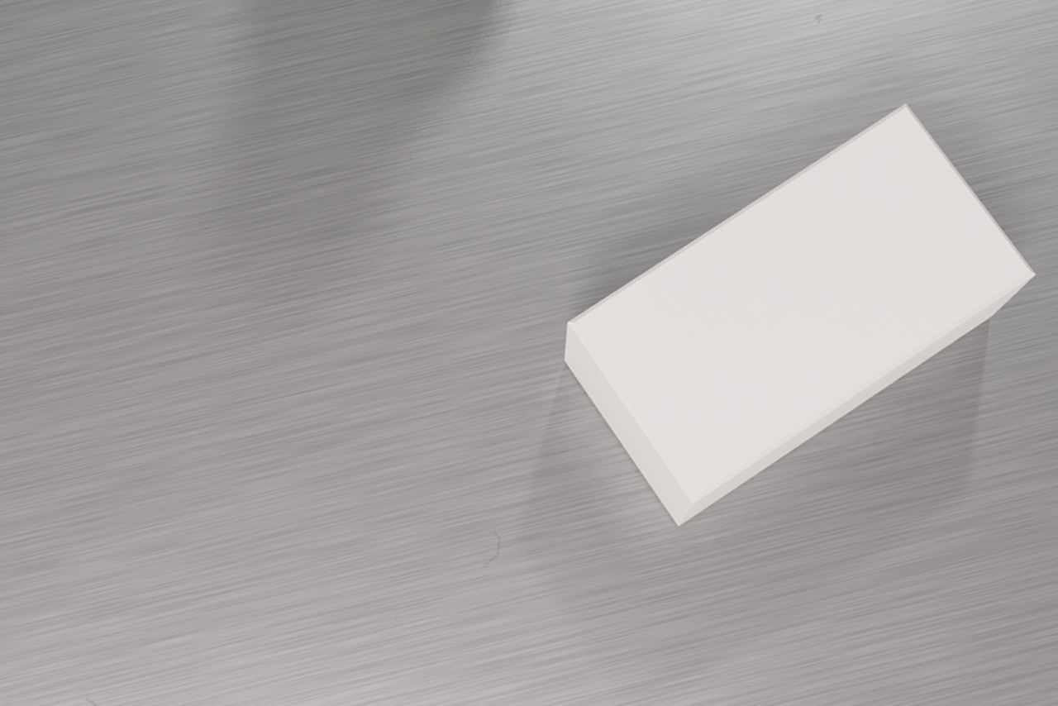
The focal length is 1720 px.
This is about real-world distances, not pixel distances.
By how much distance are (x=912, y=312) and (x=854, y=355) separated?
0.043 ft

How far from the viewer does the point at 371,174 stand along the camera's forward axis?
34.5 cm

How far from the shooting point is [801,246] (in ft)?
1.011

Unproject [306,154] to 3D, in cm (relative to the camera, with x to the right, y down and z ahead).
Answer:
(-4.5, -4.0, 34.6)

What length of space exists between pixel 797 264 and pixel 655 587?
0.222 ft

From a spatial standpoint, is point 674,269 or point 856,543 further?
point 856,543

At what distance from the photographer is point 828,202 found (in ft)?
1.017

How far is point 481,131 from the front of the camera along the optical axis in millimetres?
347

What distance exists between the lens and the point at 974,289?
1.005ft

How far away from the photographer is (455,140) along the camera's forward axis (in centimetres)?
34.7

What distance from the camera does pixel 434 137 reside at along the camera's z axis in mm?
347

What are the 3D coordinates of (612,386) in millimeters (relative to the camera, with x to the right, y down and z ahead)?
(15, 6, 303)

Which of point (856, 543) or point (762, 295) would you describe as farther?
point (856, 543)

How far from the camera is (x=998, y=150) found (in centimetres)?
34.6

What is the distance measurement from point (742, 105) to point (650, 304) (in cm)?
6.3

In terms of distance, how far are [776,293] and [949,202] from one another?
36mm

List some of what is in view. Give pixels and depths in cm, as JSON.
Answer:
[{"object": "box", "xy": [793, 312], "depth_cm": 30.5}]

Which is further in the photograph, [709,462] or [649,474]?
[649,474]
